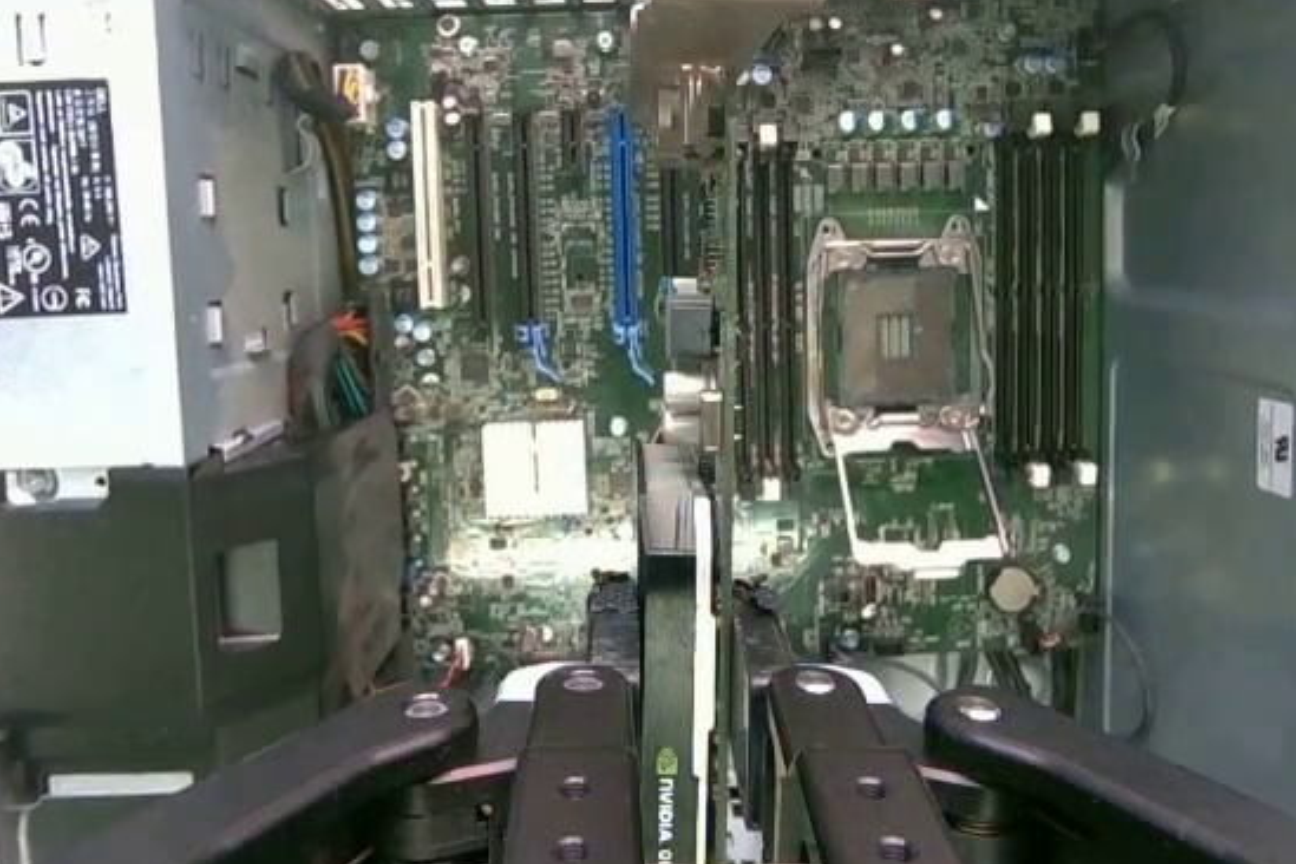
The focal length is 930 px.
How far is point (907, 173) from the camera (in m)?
0.394
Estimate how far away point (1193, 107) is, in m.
0.334
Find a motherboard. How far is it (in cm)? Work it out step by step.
Pixel: (888, 241)
Edges: (371, 332), (1099, 289)
Span in pixels = sqrt((1099 - 371)^2 + (332 - 289)^2) = 729 px
Real span ≈ 31.3 cm
Depth = focal length * real span / span in pixels = 930 * 31.3 / 729 = 39.9 cm
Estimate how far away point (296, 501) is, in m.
0.287
